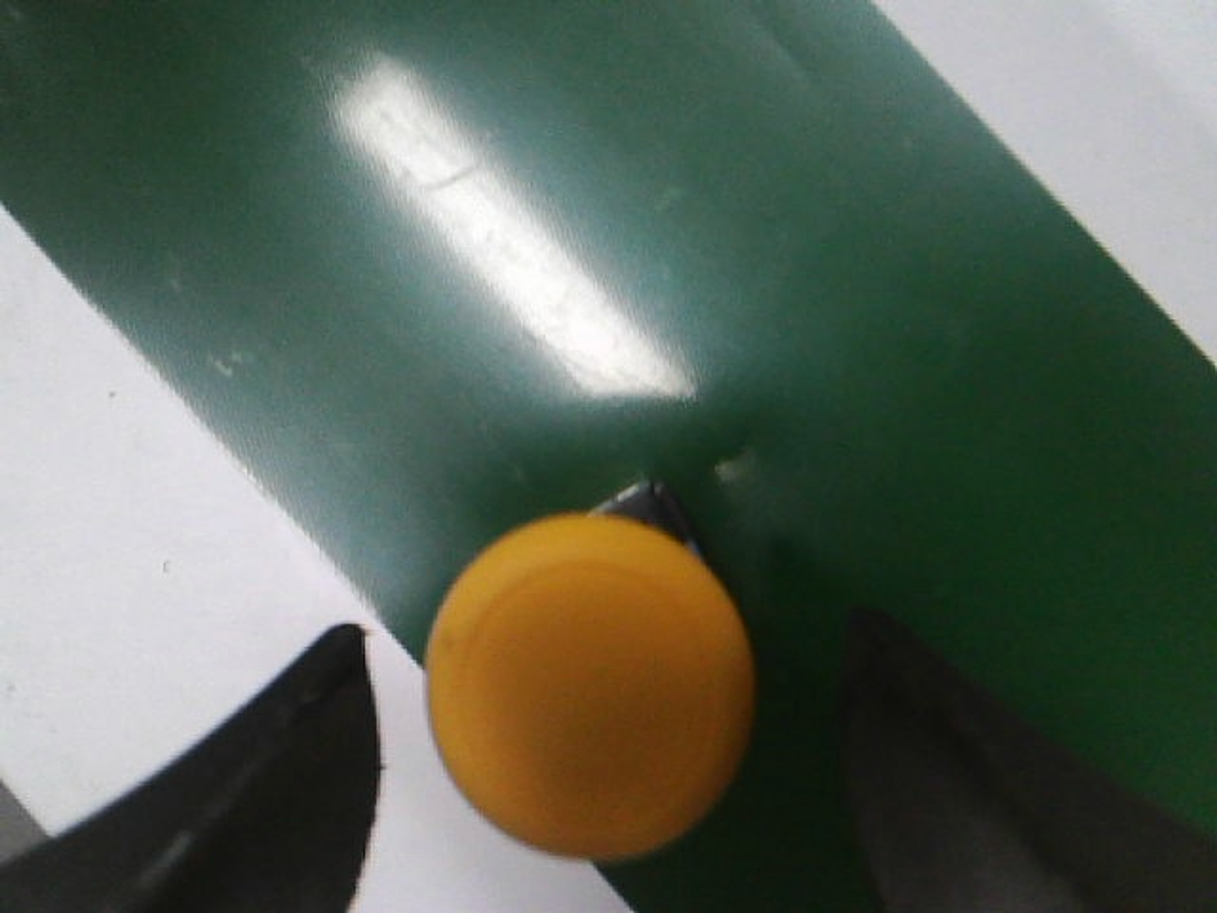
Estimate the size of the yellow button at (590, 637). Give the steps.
Actual size ≈ 3.9 cm
Edge pixels: (590, 516), (590, 856)
Size in the image = 856 - 516 = 340 px
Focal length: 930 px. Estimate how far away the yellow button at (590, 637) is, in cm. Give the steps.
Distance from the camera = focal length × actual size / size in the image = 930 × 3.9 / 340 = 10.7 cm
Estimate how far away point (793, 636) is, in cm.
18.1
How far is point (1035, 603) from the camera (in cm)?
17.7
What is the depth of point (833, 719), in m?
0.181
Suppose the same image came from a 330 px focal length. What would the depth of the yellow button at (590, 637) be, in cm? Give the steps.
Distance from the camera = focal length × actual size / size in the image = 330 × 3.9 / 340 = 3.8 cm
